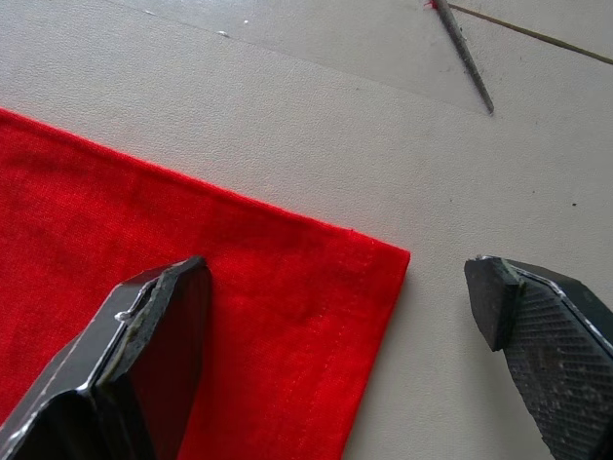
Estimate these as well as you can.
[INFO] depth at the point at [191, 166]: 4.2 inches
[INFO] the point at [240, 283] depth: 4.0 inches
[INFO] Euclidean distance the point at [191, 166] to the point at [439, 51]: 3.3 inches
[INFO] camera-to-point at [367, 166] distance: 4.4 inches
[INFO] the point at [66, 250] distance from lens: 4.0 inches
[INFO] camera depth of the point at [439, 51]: 4.6 inches
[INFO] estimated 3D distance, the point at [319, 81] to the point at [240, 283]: 2.6 inches
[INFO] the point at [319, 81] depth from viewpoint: 4.6 inches
